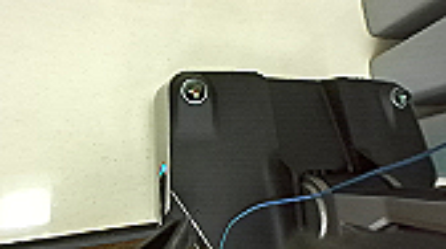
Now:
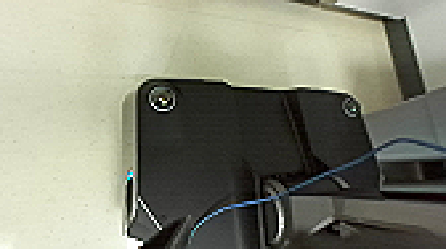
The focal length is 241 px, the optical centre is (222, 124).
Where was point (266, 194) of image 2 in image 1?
[306, 192]
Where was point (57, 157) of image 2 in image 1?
[94, 150]
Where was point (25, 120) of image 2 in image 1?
[66, 114]
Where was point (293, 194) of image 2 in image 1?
[336, 192]
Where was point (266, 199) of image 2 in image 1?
[307, 197]
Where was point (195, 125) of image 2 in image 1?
[227, 118]
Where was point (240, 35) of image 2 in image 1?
[272, 25]
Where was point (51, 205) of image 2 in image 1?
[90, 195]
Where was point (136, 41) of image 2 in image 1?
[167, 35]
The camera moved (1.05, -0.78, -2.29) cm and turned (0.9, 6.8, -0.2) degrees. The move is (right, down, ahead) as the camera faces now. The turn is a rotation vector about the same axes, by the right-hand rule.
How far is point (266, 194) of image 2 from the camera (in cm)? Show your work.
Same point in image 1: (306, 192)
Lens distortion: small
Corrected for the turn = (306, 192) rotated by (-0.9, -6.8, 0.2) degrees = (275, 194)
Parallax in x = 275 − 266 = 9 px, too small to triangulate
Estimated depth ≈ 44.0 cm
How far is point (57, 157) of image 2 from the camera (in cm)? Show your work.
Same point in image 1: (94, 150)
Lens distortion: small
Corrected for the turn = (94, 150) rotated by (-0.9, -6.8, 0.2) degrees = (54, 155)
Parallax in x = 54 − 57 = -3 px, too small to triangulate
Estimated depth ≈ 65.6 cm
